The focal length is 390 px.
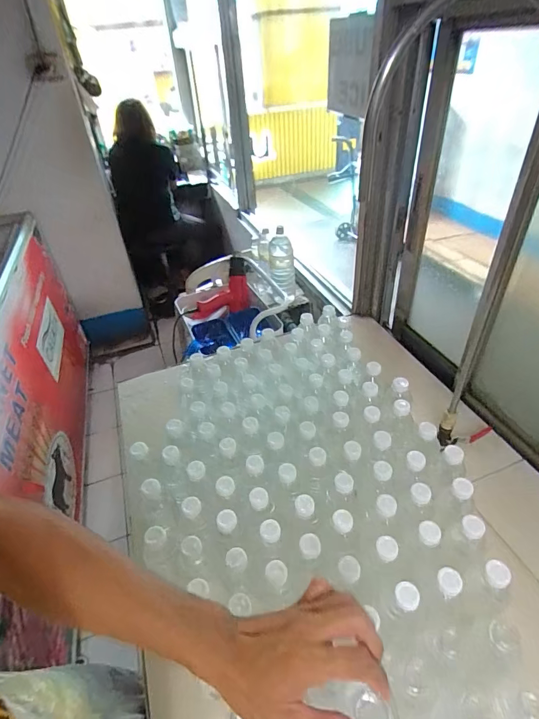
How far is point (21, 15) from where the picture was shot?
1.591 meters

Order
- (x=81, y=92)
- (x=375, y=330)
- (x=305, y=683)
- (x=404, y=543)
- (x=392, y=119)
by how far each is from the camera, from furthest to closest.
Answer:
(x=81, y=92) > (x=375, y=330) > (x=392, y=119) > (x=404, y=543) > (x=305, y=683)

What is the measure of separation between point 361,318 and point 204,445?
68.2cm

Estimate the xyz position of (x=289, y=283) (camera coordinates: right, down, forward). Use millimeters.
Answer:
(74, -283, 1445)

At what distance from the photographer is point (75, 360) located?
2005mm

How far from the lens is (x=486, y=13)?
0.628 meters

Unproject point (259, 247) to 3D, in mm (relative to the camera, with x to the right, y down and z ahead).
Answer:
(-39, -421, 1455)

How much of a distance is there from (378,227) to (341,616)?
0.979m

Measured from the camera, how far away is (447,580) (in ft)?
1.513

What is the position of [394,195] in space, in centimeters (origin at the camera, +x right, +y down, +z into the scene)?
(32.3, -42.4, 100.0)

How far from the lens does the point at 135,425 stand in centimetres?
90.8

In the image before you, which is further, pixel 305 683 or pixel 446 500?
pixel 446 500

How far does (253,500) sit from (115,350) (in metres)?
2.091

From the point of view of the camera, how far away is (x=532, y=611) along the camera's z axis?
62.3 centimetres

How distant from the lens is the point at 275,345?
0.864 metres

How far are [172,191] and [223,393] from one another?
6.732 feet

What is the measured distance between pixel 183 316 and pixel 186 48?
1851mm

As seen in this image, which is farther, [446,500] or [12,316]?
[12,316]

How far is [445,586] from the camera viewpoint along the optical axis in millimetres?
459

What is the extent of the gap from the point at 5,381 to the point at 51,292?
0.848 metres

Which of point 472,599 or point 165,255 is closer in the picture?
point 472,599

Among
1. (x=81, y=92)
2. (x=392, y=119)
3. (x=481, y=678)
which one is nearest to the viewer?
(x=481, y=678)

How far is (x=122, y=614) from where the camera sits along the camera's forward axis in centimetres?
33.5
